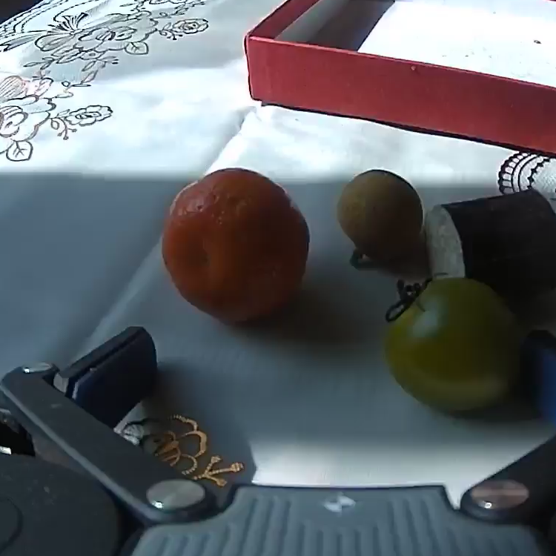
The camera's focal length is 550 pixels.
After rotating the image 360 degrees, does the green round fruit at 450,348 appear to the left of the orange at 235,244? no
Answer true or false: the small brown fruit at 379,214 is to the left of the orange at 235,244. false
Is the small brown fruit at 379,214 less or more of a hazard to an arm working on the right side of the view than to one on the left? more
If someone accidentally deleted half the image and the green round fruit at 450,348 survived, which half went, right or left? left
